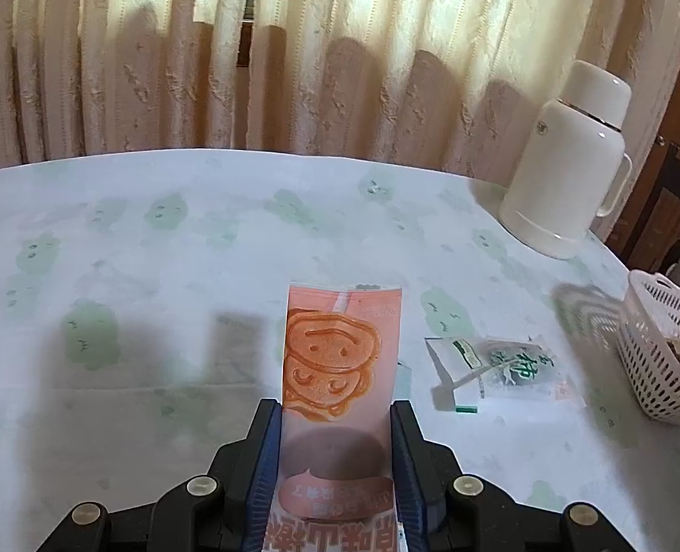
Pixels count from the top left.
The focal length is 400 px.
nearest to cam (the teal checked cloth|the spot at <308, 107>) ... Not in view
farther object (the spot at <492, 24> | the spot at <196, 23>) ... The spot at <492, 24>
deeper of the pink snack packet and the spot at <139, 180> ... The spot at <139, 180>
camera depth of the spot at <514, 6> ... 76.4cm
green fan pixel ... Not in the image
